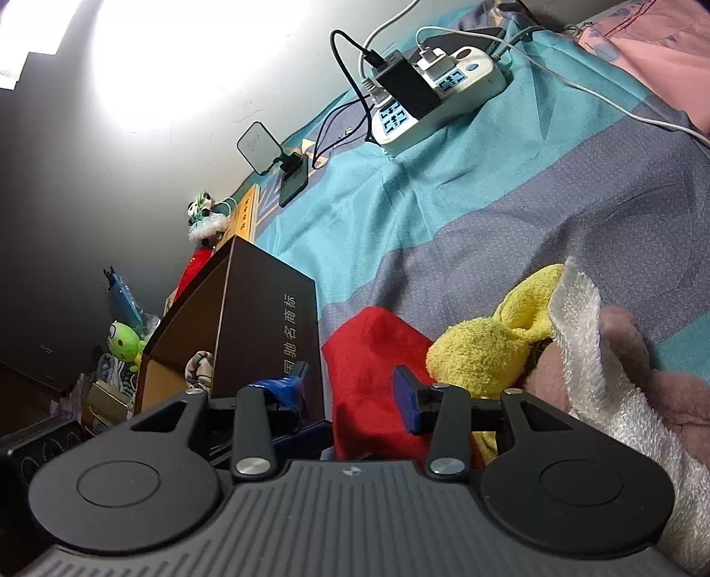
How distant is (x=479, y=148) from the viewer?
27.2 centimetres

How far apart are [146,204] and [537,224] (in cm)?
81.3

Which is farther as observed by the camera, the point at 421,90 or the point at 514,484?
the point at 421,90

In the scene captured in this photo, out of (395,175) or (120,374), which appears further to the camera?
(120,374)

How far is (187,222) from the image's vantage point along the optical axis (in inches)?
27.13

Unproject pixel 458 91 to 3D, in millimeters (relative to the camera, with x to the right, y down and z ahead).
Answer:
(106, -202, 282)

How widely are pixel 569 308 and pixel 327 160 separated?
46.8 centimetres

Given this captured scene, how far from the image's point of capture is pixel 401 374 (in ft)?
0.392

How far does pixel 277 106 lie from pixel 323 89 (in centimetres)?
9.3

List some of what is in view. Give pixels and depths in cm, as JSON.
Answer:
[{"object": "open cardboard box", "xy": [262, 320], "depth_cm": 28.6}, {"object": "yellow towel", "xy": [493, 346], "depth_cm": 15.5}, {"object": "red cloth", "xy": [372, 355], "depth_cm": 17.9}, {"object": "white fleecy cloth", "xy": [590, 355], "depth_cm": 8.6}]

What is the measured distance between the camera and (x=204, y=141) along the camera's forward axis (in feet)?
1.929

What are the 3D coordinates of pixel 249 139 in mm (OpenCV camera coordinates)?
(-184, -262, 515)

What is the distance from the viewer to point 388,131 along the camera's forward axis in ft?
1.123

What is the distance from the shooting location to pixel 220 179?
26.22 inches

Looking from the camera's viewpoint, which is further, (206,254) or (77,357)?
(77,357)

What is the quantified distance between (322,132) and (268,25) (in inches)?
9.22

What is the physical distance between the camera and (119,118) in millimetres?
493

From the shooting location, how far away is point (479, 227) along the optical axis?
0.241 metres
